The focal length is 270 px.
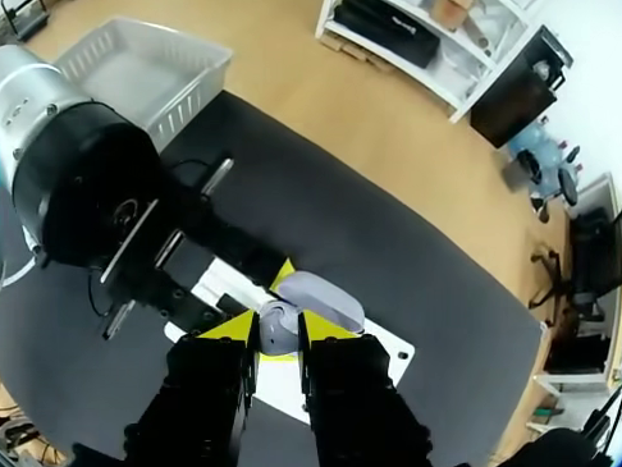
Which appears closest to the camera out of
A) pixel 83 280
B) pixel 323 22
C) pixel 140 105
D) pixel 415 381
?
pixel 83 280

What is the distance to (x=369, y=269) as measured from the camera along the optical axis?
0.367 m

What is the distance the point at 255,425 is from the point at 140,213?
29.9 centimetres

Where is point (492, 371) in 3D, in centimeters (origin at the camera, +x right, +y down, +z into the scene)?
(34.0, 26.0, 37.1)

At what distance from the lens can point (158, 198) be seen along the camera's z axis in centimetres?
12.8

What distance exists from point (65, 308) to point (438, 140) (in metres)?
1.864

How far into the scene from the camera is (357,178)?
0.404m

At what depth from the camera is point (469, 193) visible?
1469 mm

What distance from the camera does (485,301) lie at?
0.402 m

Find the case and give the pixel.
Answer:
[282, 330]

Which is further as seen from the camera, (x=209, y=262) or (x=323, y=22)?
(x=323, y=22)

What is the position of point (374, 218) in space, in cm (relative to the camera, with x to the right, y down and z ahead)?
(9.3, -2.2, 39.1)

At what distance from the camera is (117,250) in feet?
0.369

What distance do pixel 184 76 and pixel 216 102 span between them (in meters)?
0.104

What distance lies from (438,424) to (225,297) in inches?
15.43

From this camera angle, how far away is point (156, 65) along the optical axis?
38.6cm

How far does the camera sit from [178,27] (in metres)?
1.342

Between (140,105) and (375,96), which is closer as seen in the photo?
(140,105)
